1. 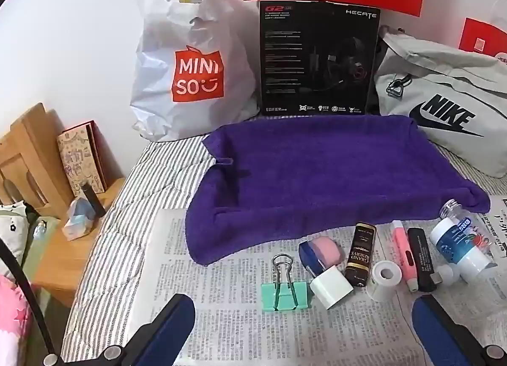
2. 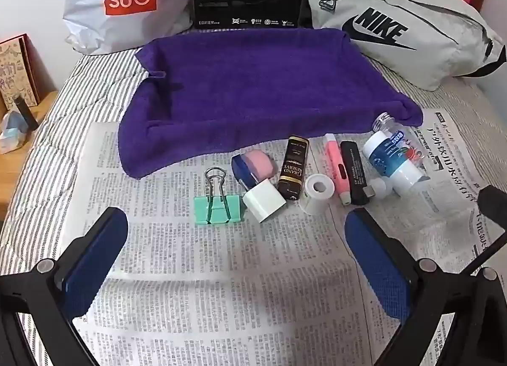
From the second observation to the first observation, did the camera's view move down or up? up
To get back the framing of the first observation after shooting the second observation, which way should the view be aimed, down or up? up
